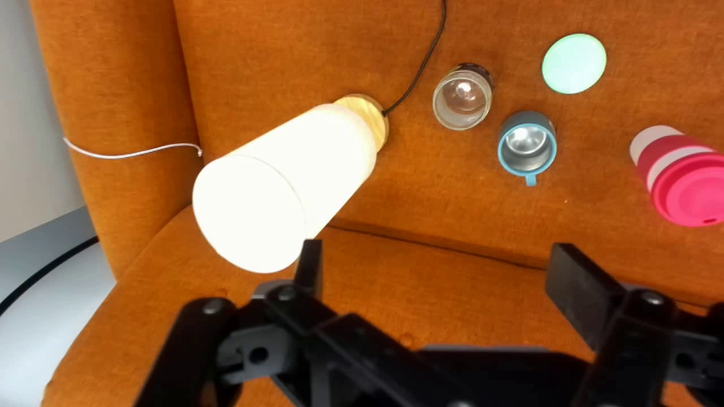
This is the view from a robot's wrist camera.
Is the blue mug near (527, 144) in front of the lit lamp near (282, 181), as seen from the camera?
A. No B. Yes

A. No

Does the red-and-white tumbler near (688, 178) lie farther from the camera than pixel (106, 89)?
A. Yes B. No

B. No

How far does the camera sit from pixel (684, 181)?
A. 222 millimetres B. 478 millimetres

B. 478 millimetres

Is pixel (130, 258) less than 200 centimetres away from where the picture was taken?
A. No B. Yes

B. Yes

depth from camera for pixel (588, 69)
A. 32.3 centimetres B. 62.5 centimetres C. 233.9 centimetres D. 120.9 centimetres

B. 62.5 centimetres

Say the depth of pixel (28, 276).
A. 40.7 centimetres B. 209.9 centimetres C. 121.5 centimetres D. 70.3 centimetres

C. 121.5 centimetres

